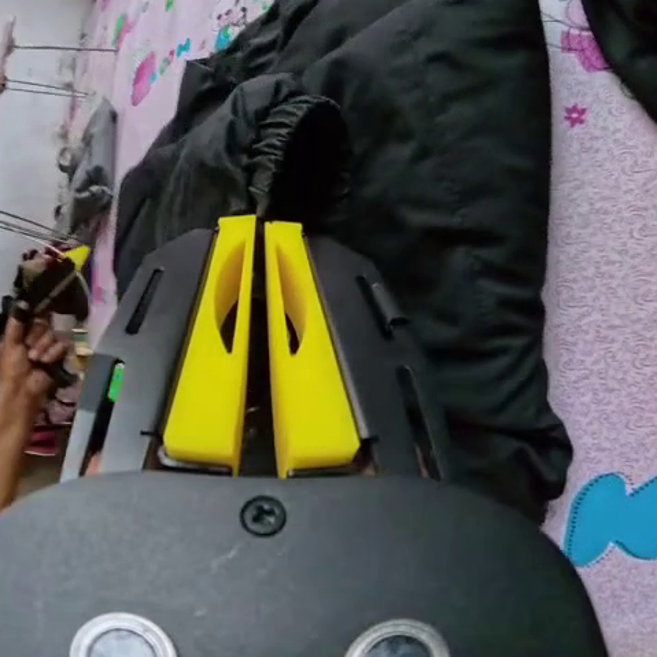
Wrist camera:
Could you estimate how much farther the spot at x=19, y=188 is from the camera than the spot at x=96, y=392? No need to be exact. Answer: 1221 mm.
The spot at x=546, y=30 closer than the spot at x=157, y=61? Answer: Yes.
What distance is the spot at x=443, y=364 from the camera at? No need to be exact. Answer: 233 mm.
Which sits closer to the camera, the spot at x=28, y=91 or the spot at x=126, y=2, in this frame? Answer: The spot at x=126, y=2.
